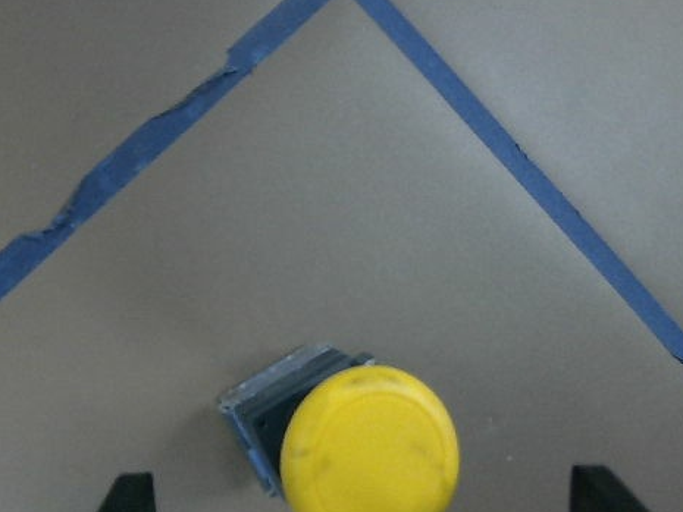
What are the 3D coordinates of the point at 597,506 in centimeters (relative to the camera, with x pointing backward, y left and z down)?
(-13.5, -4.9, 4.8)

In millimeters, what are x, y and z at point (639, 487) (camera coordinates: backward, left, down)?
(-251, -106, 83)

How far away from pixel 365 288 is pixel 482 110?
7.5 cm

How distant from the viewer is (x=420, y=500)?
16.8 cm

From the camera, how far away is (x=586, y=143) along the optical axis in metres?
0.25

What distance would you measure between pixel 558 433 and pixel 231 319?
12.1 cm

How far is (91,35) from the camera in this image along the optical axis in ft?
0.65

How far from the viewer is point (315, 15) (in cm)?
22.1

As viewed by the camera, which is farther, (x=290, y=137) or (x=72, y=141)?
(x=290, y=137)

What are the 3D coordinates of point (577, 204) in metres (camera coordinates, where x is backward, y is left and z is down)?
(-0.250, -0.085, -0.019)

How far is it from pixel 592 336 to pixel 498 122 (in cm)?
8.3

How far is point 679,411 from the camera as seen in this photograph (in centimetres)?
25.9

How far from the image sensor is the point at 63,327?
0.19 meters

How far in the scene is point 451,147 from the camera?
23.4 cm

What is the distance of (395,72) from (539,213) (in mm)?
71

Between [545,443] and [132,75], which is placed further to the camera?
[545,443]

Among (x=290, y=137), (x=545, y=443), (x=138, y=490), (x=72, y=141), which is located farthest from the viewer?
(x=545, y=443)

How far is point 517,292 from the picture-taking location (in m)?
0.24

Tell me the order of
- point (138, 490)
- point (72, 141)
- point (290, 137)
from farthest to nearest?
point (290, 137)
point (72, 141)
point (138, 490)

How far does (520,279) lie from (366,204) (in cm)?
6.1

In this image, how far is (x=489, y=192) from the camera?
0.24 metres

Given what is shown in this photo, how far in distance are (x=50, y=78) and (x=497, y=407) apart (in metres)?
0.18

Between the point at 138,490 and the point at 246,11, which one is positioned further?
the point at 246,11
